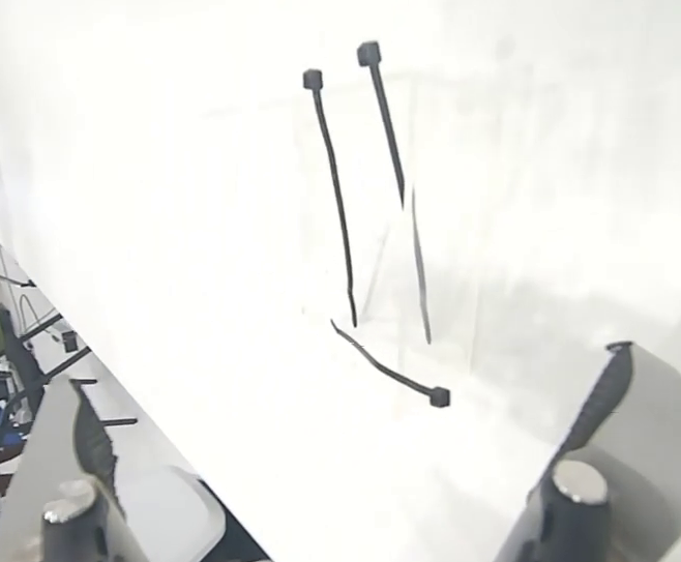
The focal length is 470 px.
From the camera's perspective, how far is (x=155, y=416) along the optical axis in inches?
16.11

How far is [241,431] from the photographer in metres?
0.296

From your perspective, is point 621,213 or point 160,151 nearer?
point 621,213

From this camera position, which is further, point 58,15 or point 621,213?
point 58,15

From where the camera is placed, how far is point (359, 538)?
223mm

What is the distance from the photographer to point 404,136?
16.4cm

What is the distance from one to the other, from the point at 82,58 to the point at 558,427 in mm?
378

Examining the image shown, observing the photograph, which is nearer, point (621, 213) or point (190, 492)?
point (621, 213)

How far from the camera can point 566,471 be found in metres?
0.071

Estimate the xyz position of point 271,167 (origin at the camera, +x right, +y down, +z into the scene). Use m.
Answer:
(-0.031, -0.050, 0.223)

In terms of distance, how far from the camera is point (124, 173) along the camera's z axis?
1.154 feet

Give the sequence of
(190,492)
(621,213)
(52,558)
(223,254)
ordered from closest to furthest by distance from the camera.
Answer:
(52,558) < (621,213) < (223,254) < (190,492)

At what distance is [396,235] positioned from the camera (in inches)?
6.81

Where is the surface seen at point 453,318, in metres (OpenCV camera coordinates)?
(0.040, 0.014, 0.160)

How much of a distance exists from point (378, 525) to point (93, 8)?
34.7cm

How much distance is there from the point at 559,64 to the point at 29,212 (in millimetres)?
582

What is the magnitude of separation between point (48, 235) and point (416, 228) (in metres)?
0.494

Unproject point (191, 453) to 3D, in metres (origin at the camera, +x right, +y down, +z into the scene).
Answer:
(-0.121, 0.143, 0.364)

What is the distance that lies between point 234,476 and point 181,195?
19.3 cm

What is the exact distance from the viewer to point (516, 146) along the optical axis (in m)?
0.135

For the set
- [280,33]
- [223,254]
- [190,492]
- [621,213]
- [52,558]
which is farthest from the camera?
[190,492]

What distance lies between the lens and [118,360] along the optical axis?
1.481ft
